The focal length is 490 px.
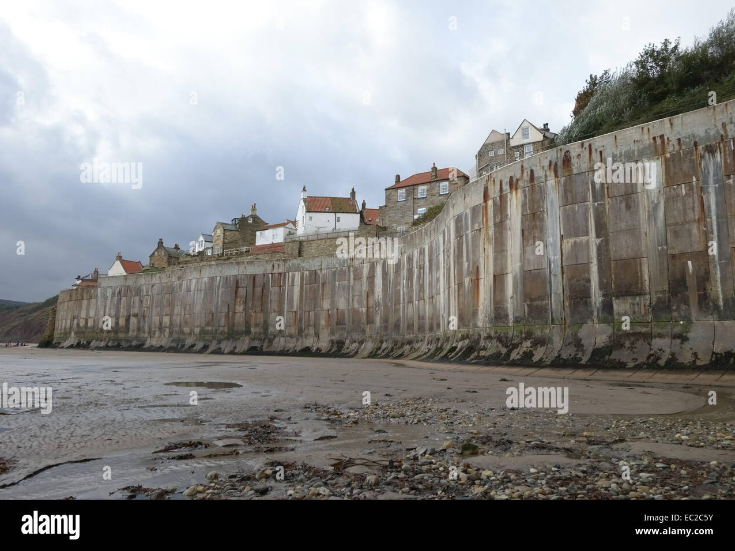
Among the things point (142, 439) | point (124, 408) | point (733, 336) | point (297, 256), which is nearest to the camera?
point (142, 439)

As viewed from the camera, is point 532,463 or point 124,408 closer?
point 532,463

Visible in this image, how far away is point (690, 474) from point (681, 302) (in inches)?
442

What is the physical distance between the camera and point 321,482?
3476mm

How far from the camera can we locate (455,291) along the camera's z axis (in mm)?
20955

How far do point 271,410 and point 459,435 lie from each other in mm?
3021

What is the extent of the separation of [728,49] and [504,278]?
25.9 m

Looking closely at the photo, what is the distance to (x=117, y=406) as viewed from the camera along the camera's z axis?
7.34 meters

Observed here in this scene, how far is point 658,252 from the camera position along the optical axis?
1372 centimetres

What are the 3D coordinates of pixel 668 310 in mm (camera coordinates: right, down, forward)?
(8163, 960, 13278)

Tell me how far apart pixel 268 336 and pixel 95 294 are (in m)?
24.4

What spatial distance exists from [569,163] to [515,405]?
10731mm

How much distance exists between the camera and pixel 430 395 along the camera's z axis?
29.9 feet

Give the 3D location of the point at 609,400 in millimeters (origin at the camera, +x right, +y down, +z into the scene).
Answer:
(4140, 2144, 8385)

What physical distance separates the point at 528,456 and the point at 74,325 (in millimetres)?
55817

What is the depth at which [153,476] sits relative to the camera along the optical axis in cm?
367

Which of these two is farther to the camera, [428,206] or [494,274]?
[428,206]

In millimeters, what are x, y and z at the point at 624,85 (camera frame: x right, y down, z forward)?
(17480, -12982, 33416)

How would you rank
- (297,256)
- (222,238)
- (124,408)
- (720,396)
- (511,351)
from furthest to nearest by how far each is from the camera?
(222,238) > (297,256) > (511,351) > (720,396) > (124,408)

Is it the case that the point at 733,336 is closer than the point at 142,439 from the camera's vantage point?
No

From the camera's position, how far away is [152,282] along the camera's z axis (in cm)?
4327

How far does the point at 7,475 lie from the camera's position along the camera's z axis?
12.1ft

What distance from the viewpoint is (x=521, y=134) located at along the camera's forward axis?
61.4 m
